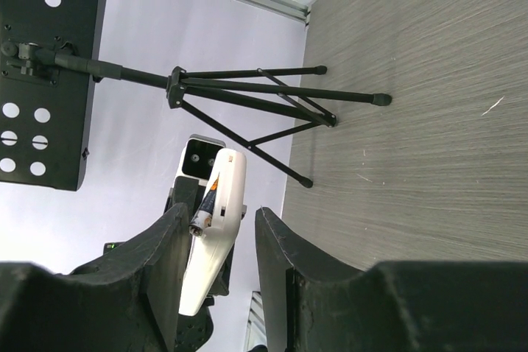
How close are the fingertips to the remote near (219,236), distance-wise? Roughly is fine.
1 centimetre

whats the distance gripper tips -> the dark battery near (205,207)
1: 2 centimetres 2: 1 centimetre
2

